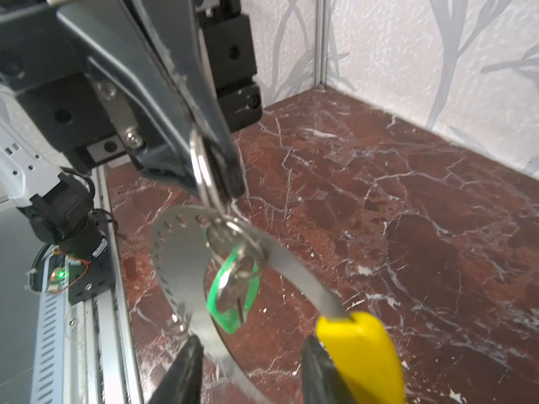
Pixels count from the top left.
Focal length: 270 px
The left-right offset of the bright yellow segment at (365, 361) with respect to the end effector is 3.6 cm right.
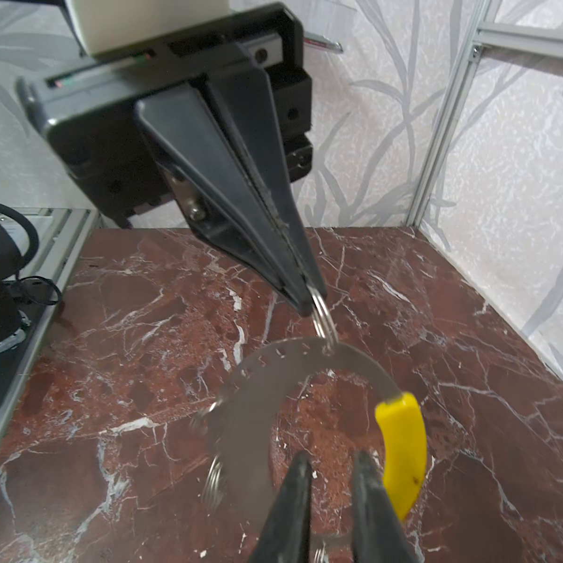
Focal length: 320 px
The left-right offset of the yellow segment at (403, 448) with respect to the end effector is 3.0 cm right.
